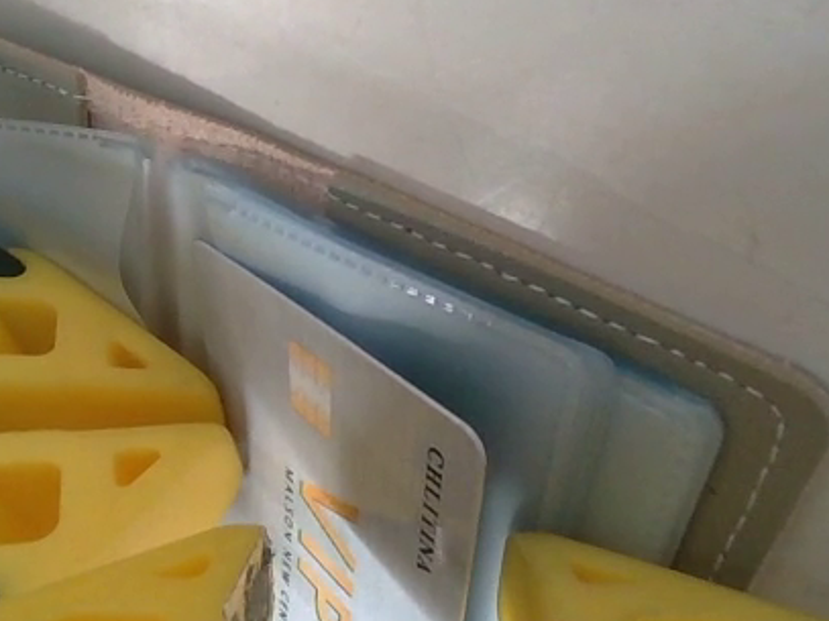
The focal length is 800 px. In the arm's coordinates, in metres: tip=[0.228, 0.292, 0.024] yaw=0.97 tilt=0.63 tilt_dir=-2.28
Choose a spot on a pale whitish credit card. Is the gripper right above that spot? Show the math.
Pale whitish credit card: pixel (365, 481)
Spot straight below the gripper: (410, 545)
Gap right in the picture ≈ -0.007 m
Gap up in the picture ≈ 0.006 m
Picture right, in the arm's axes = (cos(yaw), sin(yaw)) = (cos(0.97), sin(0.97)) = (0.565, 0.825)
Picture up, in the arm's axes = (-sin(yaw), cos(yaw)) = (-0.825, 0.565)
Move = gap right * picture right + gap up * picture up = -0.007 * (0.565, 0.825) + 0.006 * (-0.825, 0.565) = (-0.009, -0.002) m
Goal = tip + move = (0.228, 0.292) + (-0.009, -0.002) = (0.219, 0.290) m
Length of the move = sqrt((-0.009)^2 + (-0.002)^2) = 0.009 m
Lined up (within 0.02 m)? 0.009 < 0.02, so yes
